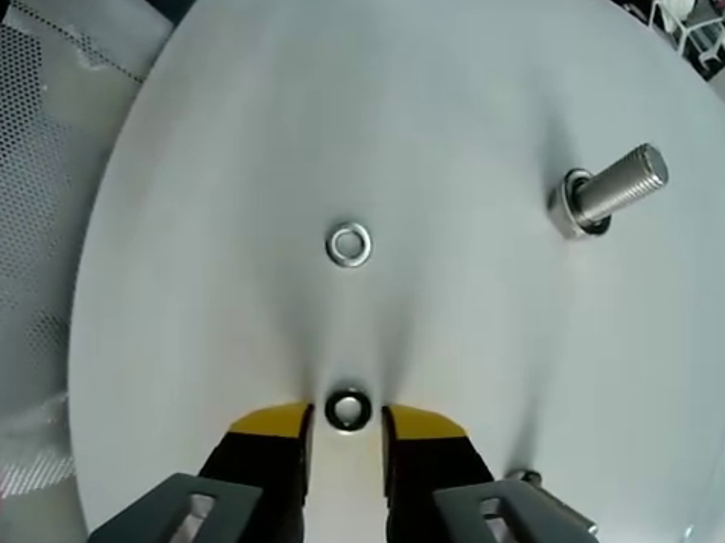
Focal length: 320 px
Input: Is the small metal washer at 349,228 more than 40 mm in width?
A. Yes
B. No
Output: B. No
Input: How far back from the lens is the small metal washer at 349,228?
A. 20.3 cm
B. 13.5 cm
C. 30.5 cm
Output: B. 13.5 cm
